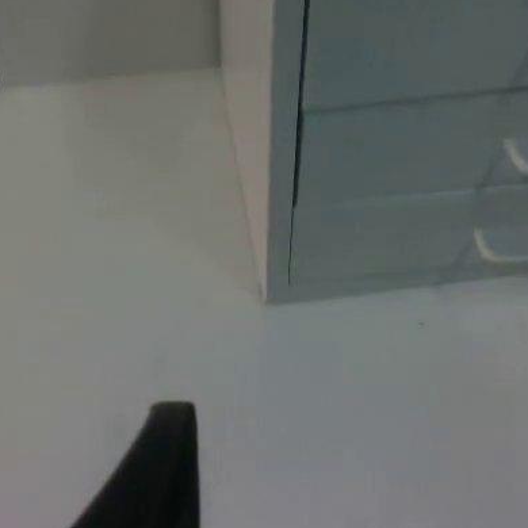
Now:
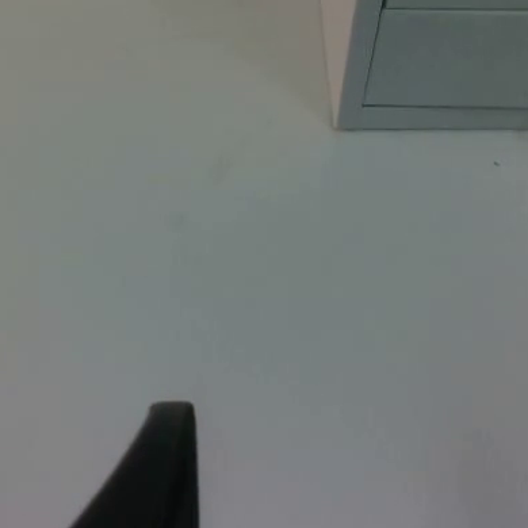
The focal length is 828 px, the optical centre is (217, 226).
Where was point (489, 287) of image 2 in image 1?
[427, 466]
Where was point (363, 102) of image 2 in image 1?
[289, 281]
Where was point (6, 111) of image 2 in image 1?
out of view
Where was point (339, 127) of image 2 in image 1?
[268, 300]
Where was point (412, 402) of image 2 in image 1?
out of view
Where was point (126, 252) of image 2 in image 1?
[71, 473]
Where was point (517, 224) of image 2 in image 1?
[447, 390]
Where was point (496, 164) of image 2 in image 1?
[420, 324]
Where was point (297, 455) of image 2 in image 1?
out of view
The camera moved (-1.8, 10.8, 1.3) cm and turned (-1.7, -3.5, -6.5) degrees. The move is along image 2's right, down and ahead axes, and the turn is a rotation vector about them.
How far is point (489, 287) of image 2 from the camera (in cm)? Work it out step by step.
In image 1: (427, 466)
Lens distortion: small
Without the rotation = (427, 466) rotated by (1.7, 3.5, 6.5) degrees = (452, 469)
Shift in y = 469 - 287 = 182 px
Pixels from centre = 469 - 226 = 243 px
Depth = (focal length · move down - pixels from centre · move ahead) / shift = (828 · 10.8 - 243 · 1.3) / 182 = (8942.4 - 315.9) / 182 = 8626.5 / 182 = 47.4 cm
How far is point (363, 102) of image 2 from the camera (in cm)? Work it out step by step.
In image 1: (289, 281)
Lens distortion: small
Without the rotation = (289, 281) rotated by (1.7, 3.5, 6.5) degrees = (335, 267)
Shift in y = 267 - 102 = 165 px
Pixels from centre = 267 - 226 = 41 px
Depth = (focal length · move down - pixels from centre · move ahead) / shift = (828 · 10.8 - 41 · 1.3) / 165 = (8942.4 - 53.3) / 165 = 8889.1 / 165 = 53.9 cm
